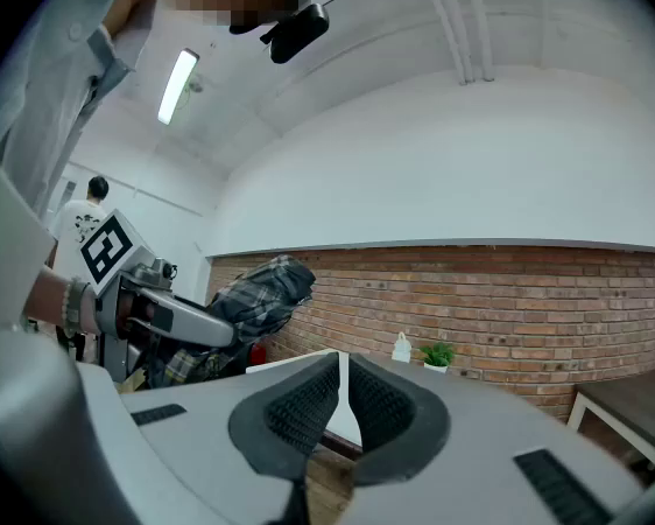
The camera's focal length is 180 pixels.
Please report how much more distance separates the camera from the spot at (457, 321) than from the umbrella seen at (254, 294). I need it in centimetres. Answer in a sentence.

Behind the umbrella seen at (254, 294), at a greater camera distance, sits the spot at (457, 321), by 57 cm.

